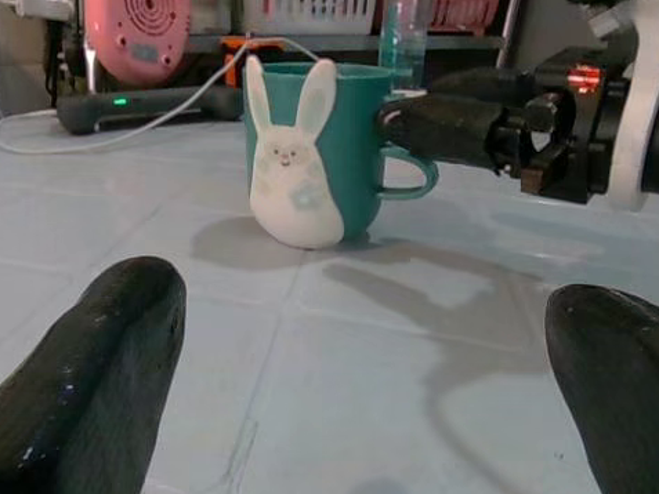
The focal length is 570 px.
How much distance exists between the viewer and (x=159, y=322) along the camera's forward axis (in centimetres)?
8.7

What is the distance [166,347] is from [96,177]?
1.285 ft

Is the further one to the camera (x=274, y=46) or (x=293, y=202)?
(x=274, y=46)

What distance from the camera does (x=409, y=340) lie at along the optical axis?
24.3 cm

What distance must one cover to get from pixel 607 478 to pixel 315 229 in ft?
0.77

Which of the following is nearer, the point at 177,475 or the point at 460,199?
the point at 177,475

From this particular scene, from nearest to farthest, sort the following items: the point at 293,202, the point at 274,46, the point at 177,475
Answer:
the point at 177,475
the point at 293,202
the point at 274,46

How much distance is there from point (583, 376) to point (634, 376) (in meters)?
0.01

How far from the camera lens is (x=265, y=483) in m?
0.17

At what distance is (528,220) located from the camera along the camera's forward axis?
385 millimetres

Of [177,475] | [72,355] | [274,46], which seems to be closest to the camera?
[72,355]

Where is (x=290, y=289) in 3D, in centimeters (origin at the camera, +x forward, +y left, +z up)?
(28.1, 2.0, -2.1)

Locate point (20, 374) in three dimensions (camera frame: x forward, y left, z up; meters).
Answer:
(0.066, 0.037, -0.015)

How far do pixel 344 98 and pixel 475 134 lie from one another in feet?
0.23

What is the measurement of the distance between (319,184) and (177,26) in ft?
1.53

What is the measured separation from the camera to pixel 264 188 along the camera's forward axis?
0.31 meters

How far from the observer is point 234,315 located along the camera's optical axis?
0.26m

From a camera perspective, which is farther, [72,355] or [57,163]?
[57,163]

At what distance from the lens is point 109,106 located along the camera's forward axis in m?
0.57

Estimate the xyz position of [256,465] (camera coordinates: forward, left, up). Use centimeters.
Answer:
(17.4, 2.3, -6.9)

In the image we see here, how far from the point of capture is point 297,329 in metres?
0.25

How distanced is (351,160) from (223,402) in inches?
5.62

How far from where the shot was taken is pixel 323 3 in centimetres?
79.2
